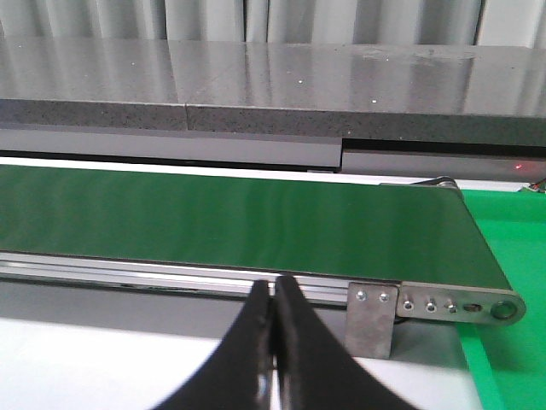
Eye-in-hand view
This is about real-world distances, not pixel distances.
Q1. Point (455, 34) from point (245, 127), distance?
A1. 72.2 cm

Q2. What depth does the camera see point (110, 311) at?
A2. 36.9 cm

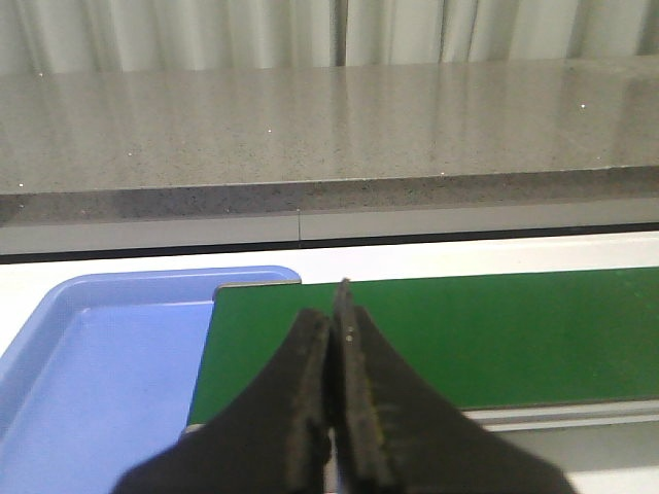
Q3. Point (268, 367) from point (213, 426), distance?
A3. 1.9 cm

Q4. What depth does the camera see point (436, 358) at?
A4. 37.6 cm

